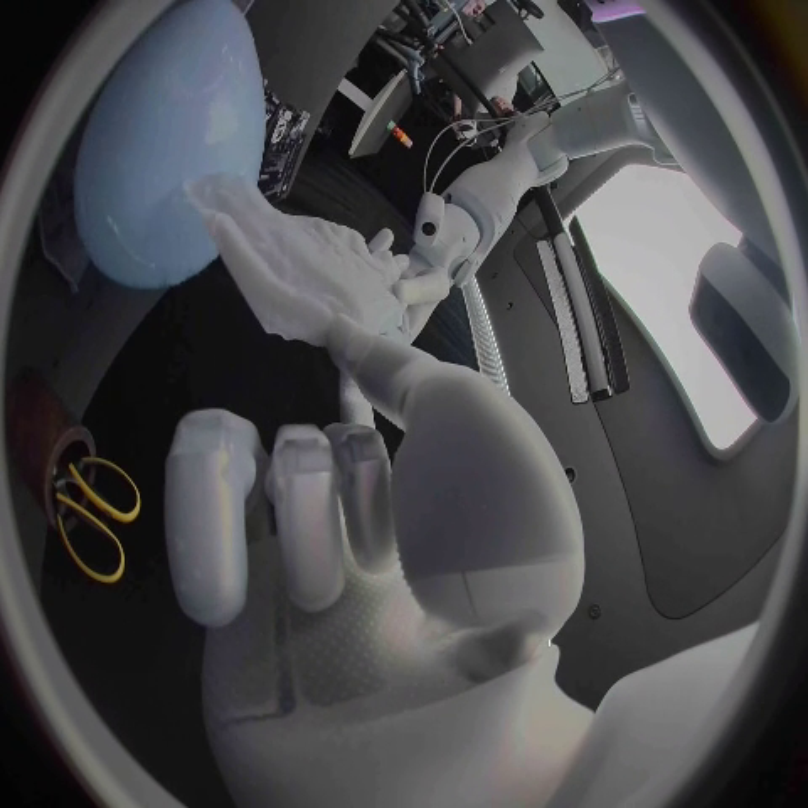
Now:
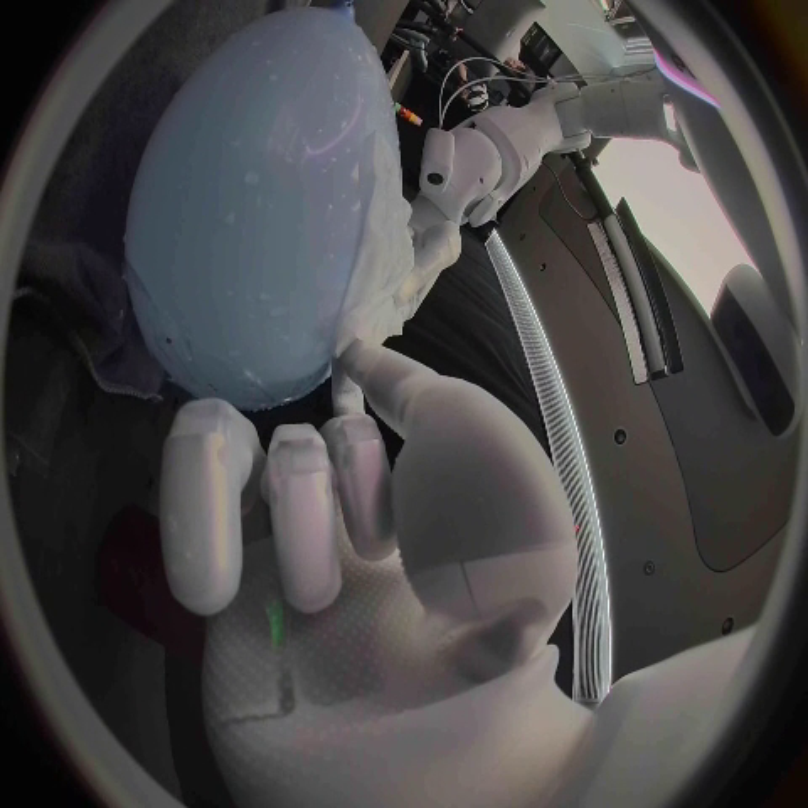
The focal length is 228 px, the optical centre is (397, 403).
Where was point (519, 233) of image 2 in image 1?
[492, 272]
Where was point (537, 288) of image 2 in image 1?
[501, 323]
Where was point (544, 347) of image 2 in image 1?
[501, 380]
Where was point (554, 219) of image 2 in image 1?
[526, 261]
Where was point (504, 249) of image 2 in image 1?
[477, 288]
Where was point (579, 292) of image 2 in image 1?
[541, 331]
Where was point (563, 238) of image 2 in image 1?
[532, 279]
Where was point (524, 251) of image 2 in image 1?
[493, 287]
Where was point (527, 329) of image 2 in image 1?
[487, 361]
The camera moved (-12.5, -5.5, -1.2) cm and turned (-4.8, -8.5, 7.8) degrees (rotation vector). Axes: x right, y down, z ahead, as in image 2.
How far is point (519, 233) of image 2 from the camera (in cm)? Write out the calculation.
Same point in image 1: (492, 272)
Lens distortion: too large to triangulate
Depth ~ 192.5 cm
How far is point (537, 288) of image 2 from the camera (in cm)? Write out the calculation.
Same point in image 1: (501, 323)
Lens distortion: too large to triangulate
Depth ~ 166.5 cm
